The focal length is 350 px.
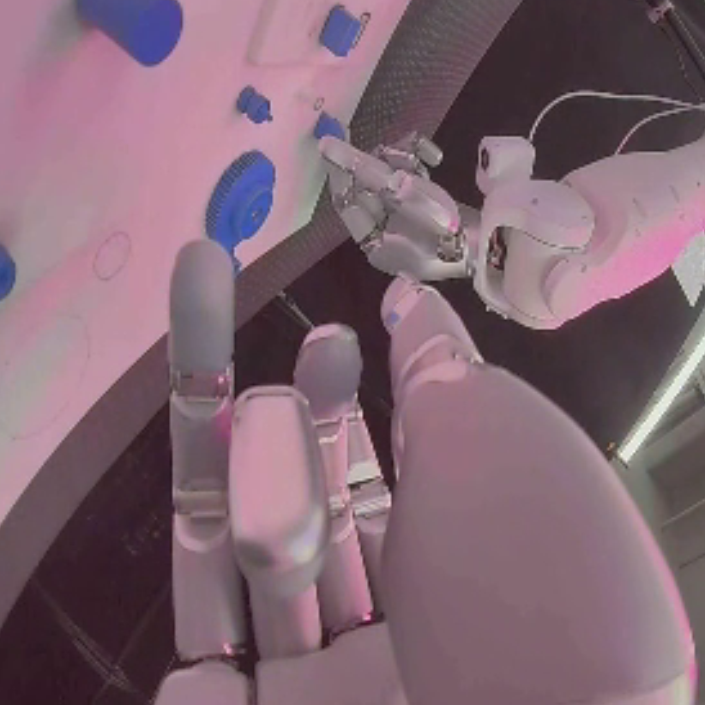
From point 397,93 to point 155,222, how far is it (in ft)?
1.063

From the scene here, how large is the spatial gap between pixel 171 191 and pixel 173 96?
0.050 metres

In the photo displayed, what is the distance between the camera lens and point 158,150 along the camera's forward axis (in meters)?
0.161

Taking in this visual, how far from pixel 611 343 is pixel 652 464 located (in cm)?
257.4

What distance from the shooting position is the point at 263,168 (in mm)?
241

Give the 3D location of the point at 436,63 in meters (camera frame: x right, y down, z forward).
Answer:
(0.096, -0.323, 0.416)

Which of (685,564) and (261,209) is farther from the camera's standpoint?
(685,564)

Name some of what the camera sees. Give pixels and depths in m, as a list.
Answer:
- gear (238, 201): 0.234 m

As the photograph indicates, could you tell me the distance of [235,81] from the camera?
7.03 inches

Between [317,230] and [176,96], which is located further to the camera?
[317,230]

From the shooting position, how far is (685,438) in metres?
2.083

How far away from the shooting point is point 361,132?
391 mm

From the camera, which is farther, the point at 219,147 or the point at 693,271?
the point at 693,271

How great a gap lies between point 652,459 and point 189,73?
3.761 metres

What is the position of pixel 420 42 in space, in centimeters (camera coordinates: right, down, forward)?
(6.0, -28.4, 33.8)

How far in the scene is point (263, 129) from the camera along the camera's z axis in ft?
0.764

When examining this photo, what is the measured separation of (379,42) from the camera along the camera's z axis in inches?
10.66

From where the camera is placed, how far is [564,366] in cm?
100.5
